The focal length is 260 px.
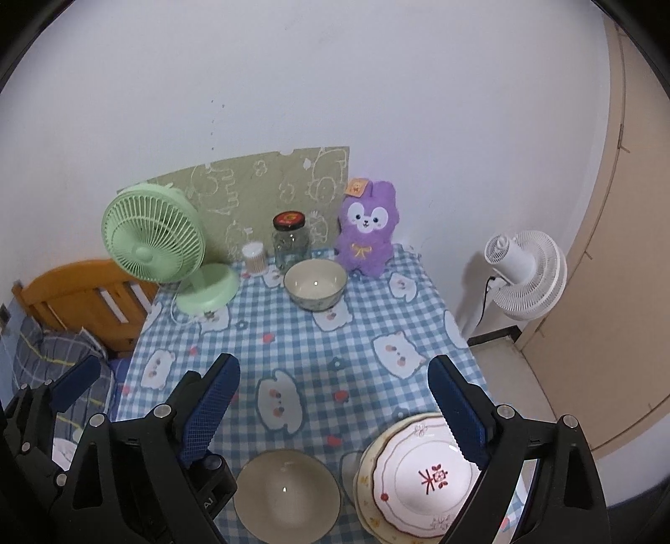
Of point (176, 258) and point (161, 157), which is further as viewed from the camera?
point (161, 157)

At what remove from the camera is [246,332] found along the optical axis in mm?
492

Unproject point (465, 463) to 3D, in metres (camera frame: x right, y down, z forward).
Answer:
(0.186, 0.248, 0.266)

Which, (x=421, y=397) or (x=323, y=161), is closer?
(x=421, y=397)

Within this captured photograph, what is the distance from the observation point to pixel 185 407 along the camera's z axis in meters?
0.071

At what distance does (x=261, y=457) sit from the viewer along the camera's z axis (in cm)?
24.8

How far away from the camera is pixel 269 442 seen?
33.3cm

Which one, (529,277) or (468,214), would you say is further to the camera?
(468,214)

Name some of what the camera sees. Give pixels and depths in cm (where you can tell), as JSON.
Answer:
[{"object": "purple plush", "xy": [369, 228], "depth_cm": 54.7}, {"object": "white floor fan", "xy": [525, 274], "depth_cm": 58.6}, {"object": "green desk fan", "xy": [156, 247], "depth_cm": 35.0}, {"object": "glass jar", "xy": [290, 242]}, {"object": "patterned bowl", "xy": [314, 283], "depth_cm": 54.4}, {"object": "checked table", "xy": [302, 347], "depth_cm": 46.4}]

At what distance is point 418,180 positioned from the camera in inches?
23.18

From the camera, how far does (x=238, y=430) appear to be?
344mm

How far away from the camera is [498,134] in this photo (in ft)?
1.657

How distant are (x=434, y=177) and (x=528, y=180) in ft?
1.258

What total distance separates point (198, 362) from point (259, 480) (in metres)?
0.275

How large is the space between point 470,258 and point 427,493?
2.469ft

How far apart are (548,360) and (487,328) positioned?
41.9 cm

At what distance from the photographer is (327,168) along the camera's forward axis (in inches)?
21.22

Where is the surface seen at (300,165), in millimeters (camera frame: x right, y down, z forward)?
(-74, -269, 525)
